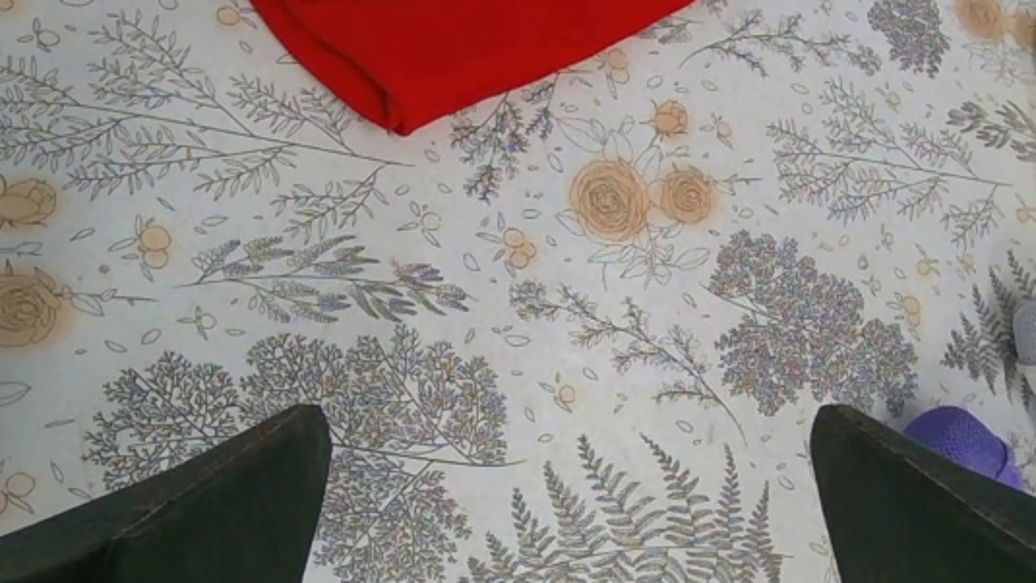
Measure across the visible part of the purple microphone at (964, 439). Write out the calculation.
True size ≈ 5.1 cm
Edges: (921, 415), (1016, 468)
Size in pixels = √((1016 − 921)² + (468 − 415)²) = 109 px
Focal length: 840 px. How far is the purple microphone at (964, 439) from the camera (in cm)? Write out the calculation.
Depth = focal length × true size ÷ size in pixels = 840 × 5.1 ÷ 109 = 39.3 cm
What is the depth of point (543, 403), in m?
0.359
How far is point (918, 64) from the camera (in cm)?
47.8
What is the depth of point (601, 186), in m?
0.388
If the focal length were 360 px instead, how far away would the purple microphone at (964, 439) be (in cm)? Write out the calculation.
Depth = focal length × true size ÷ size in pixels = 360 × 5.1 ÷ 109 = 16.8 cm
